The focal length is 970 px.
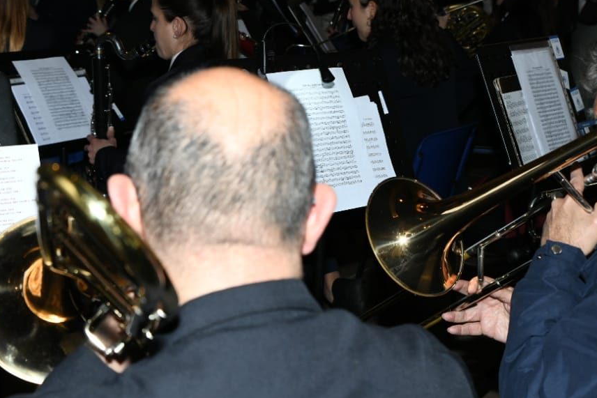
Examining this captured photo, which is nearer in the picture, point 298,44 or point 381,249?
point 381,249

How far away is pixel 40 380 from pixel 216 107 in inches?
26.6

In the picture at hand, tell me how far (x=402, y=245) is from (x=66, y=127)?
2.12 metres

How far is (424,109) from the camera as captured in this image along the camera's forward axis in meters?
3.86

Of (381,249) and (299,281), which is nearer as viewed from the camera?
(299,281)

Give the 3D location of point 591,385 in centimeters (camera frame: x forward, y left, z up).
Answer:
(147, -45, -29)

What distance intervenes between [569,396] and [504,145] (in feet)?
5.21

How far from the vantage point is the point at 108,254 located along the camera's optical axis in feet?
3.60

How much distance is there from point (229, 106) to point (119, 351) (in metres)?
0.31

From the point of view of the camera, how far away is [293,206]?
110 cm

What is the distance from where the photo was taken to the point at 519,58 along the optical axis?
311 centimetres

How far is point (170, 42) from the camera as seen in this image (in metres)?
3.63

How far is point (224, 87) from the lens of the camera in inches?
43.7

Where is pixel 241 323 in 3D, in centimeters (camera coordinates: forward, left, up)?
(104, 6, -13)

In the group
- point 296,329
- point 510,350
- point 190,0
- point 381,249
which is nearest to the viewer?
point 296,329

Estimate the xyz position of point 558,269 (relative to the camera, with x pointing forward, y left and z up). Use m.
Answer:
(1.72, -0.47, -0.13)

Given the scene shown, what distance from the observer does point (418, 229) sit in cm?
212

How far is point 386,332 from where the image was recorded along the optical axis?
114 centimetres

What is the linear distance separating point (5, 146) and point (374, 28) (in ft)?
6.88

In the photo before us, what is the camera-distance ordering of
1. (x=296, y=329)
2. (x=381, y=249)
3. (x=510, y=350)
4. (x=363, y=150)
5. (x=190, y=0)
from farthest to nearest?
1. (x=190, y=0)
2. (x=363, y=150)
3. (x=381, y=249)
4. (x=510, y=350)
5. (x=296, y=329)

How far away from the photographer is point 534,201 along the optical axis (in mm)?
2153

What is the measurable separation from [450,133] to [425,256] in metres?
1.50

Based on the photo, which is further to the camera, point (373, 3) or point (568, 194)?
point (373, 3)
